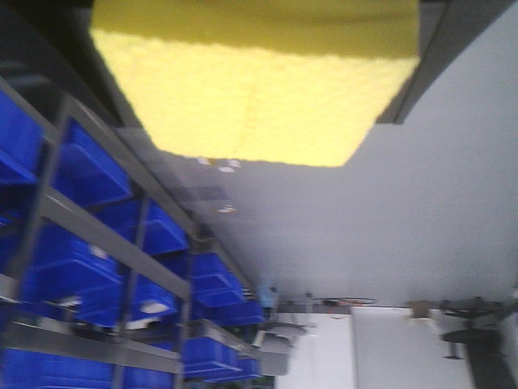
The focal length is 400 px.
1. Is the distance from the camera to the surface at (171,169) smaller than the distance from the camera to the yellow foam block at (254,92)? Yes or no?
no
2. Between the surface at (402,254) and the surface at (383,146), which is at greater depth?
surface at (402,254)
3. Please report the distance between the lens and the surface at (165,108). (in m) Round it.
0.1
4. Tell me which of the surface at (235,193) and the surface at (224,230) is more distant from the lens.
surface at (224,230)
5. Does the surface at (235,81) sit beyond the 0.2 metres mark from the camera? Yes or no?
no
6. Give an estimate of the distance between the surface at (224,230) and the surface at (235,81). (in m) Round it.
2.7
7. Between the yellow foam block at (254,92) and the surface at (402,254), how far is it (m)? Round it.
3.1
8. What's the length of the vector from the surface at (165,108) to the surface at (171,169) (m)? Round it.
2.0
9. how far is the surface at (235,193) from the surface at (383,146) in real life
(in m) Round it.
0.8
